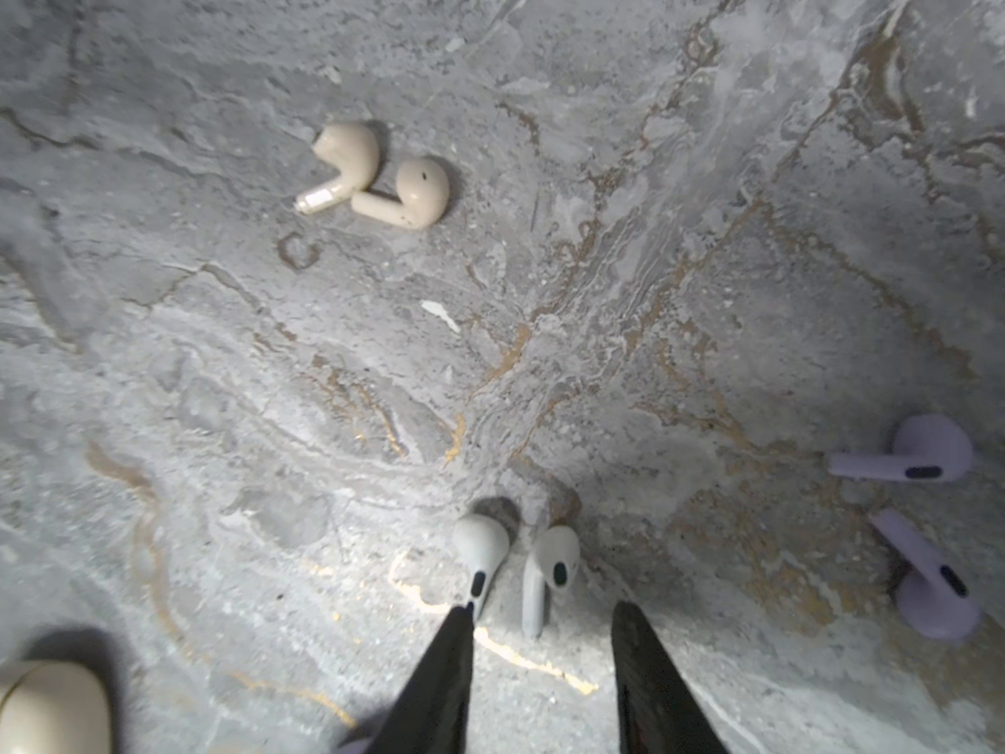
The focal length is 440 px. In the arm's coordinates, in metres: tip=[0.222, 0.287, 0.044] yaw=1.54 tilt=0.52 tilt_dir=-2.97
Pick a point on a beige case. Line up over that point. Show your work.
Beige case: pixel (24, 722)
Spot straight below the gripper: (550, 582)
Gap right in the picture ≈ -0.149 m
Gap up in the picture ≈ -0.039 m
Picture right, in the arm's axes = (cos(yaw), sin(yaw)) = (cos(1.54), sin(1.54)) = (0.031, 1.000)
Picture up, in the arm's axes = (-sin(yaw), cos(yaw)) = (-1.000, 0.031)
Move = gap right × picture right + gap up × picture up = -0.149 × (0.031, 1.000) + (-0.039) × (-1.000, 0.031) = (0.034, -0.150) m
Target = tip + move = (0.222, 0.287) + (0.034, -0.150) = (0.256, 0.137) m
Distance to move = √(0.034² + (-0.150)²) = 0.154 m
Lined up already (within 0.02 m)? 0.154 ≥ 0.02, so no
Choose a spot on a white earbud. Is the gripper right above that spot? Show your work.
White earbud: pixel (346, 145)
Spot straight below the gripper: (550, 582)
Gap right in the picture ≈ -0.058 m
Gap up in the picture ≈ 0.115 m
Picture right, in the arm's axes = (cos(yaw), sin(yaw)) = (cos(1.54), sin(1.54)) = (0.031, 1.000)
Picture up, in the arm's axes = (-sin(yaw), cos(yaw)) = (-1.000, 0.031)
Move = gap right × picture right + gap up × picture up = -0.058 × (0.031, 1.000) + 0.115 × (-1.000, 0.031) = (-0.117, -0.054) m
Target = tip + move = (0.222, 0.287) + (-0.117, -0.054) = (0.105, 0.233) m
Distance to move = √((-0.117)² + (-0.054)²) = 0.129 m
Lined up (within 0.02 m)? 0.129 ≥ 0.02, so no
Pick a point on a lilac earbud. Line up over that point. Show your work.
Lilac earbud: pixel (939, 611)
Spot straight below the gripper: (550, 582)
Gap right in the picture ≈ 0.099 m
Gap up in the picture ≈ -0.004 m
Picture right, in the arm's axes = (cos(yaw), sin(yaw)) = (cos(1.54), sin(1.54)) = (0.031, 1.000)
Picture up, in the arm's axes = (-sin(yaw), cos(yaw)) = (-1.000, 0.031)
Move = gap right × picture right + gap up × picture up = 0.099 × (0.031, 1.000) + (-0.004) × (-1.000, 0.031) = (0.007, 0.099) m
Target = tip + move = (0.222, 0.287) + (0.007, 0.099) = (0.229, 0.386) m
Distance to move = √(0.007² + 0.099²) = 0.099 m
Lined up already (within 0.02 m)? 0.099 ≥ 0.02, so no
